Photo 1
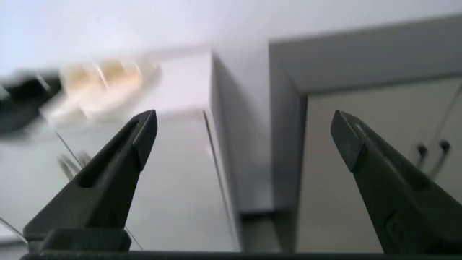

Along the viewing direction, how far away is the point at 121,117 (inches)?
16.5 inches
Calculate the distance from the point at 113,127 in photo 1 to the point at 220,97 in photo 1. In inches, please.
14.1 inches
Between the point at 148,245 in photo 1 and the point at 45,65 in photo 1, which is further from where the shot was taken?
the point at 148,245 in photo 1
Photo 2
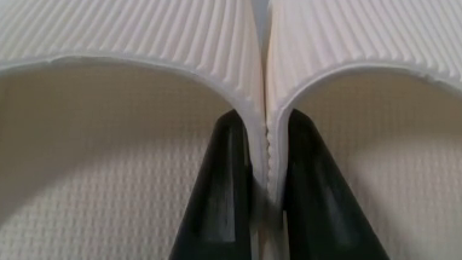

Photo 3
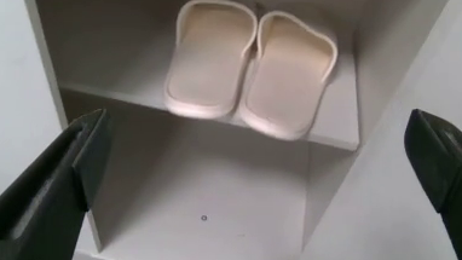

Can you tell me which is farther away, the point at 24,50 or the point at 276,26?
the point at 276,26
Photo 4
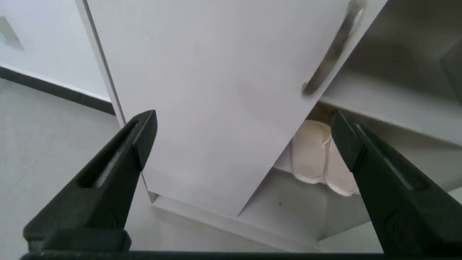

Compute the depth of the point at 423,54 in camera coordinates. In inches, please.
15.9 inches
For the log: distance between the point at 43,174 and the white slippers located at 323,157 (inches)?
35.2 inches
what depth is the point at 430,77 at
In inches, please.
14.8 inches
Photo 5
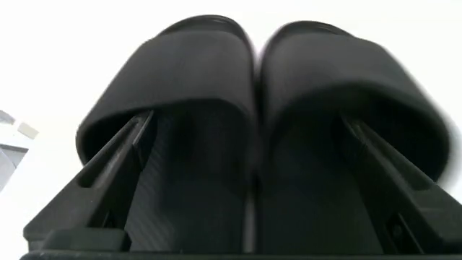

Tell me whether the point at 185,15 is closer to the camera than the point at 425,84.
no
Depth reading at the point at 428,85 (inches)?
7.0 inches
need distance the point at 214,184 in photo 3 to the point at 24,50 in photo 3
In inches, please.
15.1 inches
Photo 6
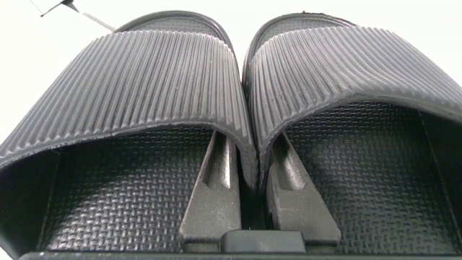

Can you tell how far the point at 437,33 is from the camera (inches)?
11.1 inches
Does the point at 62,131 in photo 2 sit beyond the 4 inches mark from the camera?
yes
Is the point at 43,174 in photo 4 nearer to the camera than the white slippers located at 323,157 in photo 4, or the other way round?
the white slippers located at 323,157 in photo 4
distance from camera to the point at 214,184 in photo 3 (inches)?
23.4 inches
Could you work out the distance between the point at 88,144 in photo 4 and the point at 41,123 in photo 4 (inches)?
8.1 inches
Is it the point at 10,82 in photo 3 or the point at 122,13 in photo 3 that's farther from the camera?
the point at 122,13 in photo 3
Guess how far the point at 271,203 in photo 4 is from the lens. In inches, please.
27.3 inches
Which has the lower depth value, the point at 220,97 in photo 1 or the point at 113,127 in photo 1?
the point at 113,127 in photo 1
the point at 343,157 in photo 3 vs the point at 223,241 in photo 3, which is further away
the point at 223,241 in photo 3
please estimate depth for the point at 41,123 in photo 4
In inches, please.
35.0 inches
